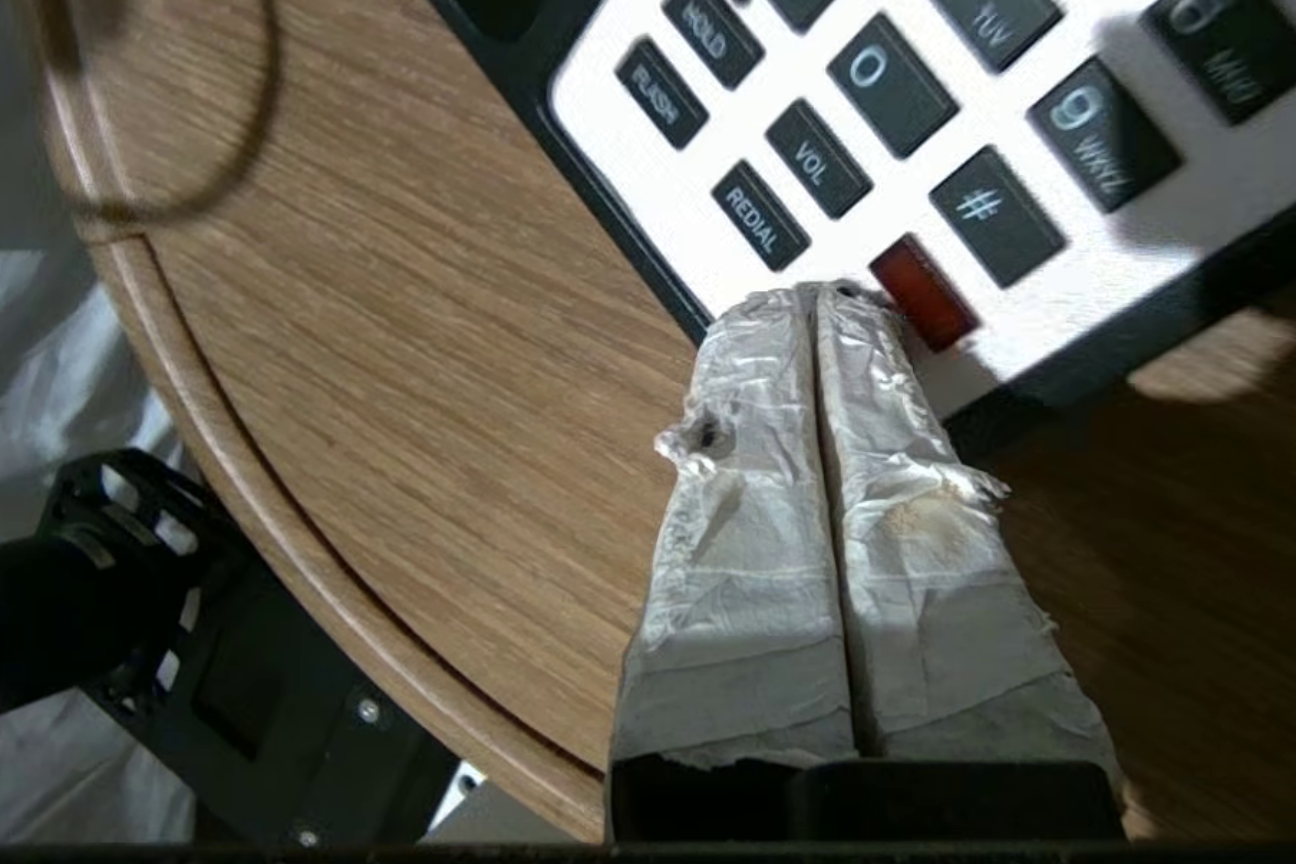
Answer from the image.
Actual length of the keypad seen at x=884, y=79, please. Approx. 1.5 cm.
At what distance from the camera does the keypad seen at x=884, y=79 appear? Approx. 11.2 cm.
